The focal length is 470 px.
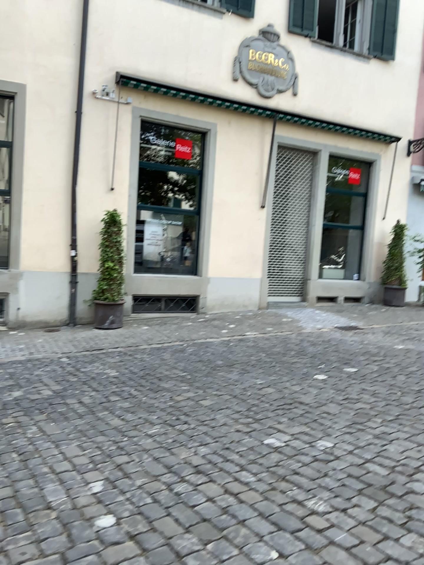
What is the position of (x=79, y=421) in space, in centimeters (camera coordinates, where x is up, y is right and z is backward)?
(-117, -111, -387)

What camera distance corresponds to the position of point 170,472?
292cm

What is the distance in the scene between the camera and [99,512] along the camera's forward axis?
248 cm

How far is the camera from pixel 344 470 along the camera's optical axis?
2908mm

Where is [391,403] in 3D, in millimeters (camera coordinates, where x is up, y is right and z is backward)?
(-1104, 1596, -4191)

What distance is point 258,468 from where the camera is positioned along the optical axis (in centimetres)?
296

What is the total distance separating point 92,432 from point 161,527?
57.4 inches

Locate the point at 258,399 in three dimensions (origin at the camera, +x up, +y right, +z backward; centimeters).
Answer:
(-111, 42, -437)

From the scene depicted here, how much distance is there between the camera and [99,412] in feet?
13.4

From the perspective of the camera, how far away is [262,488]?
270 centimetres

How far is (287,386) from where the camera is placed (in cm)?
477

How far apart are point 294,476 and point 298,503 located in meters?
0.30

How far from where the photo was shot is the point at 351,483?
274cm

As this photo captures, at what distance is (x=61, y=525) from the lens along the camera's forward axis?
7.77 feet
